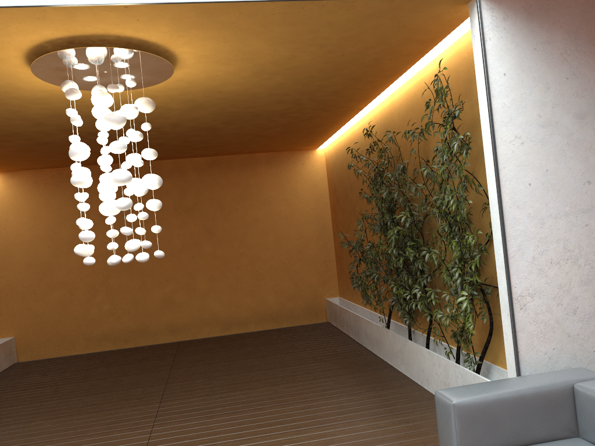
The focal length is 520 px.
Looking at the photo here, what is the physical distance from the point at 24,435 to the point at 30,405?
3.31 feet

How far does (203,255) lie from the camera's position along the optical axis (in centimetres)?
859

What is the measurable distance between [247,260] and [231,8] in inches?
232

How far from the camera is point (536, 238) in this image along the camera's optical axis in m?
3.34

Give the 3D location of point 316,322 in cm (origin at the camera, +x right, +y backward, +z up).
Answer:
(33, -887, -172)

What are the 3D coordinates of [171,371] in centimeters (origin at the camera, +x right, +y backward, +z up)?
(-158, -645, -186)

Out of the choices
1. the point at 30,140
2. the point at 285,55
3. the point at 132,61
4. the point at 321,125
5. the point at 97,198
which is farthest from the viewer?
the point at 97,198

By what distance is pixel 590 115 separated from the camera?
3433 millimetres

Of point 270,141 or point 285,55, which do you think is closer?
point 285,55

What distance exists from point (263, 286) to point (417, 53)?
17.3 feet

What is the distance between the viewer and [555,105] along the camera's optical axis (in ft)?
11.1

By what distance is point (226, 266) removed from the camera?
864 centimetres

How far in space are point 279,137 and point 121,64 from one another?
3.90 meters

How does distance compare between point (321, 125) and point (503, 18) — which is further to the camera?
point (321, 125)

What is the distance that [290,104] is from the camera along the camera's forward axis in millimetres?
5695

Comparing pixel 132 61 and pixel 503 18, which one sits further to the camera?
pixel 132 61

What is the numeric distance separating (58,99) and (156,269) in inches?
167

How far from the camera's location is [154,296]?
332 inches

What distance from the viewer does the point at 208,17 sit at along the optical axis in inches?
129

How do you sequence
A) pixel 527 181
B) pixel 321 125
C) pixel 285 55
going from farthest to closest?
pixel 321 125 → pixel 285 55 → pixel 527 181

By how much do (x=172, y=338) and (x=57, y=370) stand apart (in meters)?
1.84

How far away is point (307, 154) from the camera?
352 inches

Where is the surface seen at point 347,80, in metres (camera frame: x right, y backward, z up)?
(0.48, -4.97, 1.38)
